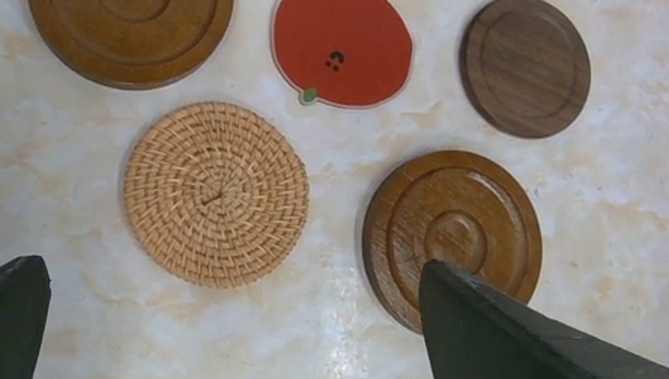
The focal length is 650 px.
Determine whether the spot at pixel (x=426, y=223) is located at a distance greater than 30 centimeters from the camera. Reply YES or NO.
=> YES
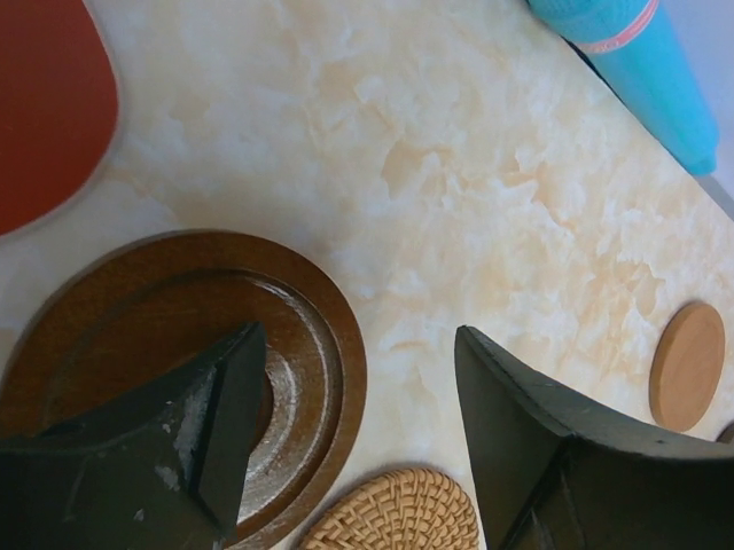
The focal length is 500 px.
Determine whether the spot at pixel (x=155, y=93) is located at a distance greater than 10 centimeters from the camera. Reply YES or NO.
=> YES
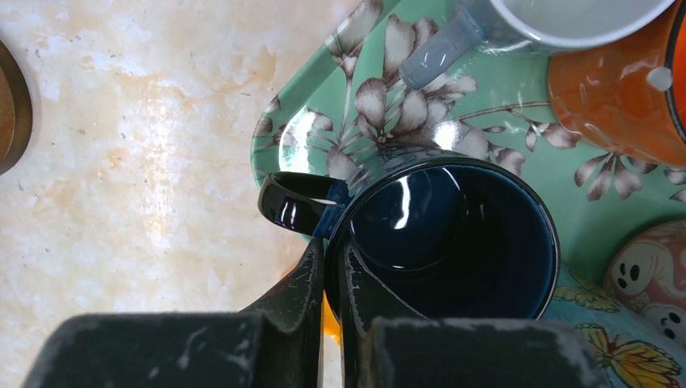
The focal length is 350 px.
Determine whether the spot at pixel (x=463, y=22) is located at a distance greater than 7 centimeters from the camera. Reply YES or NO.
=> YES
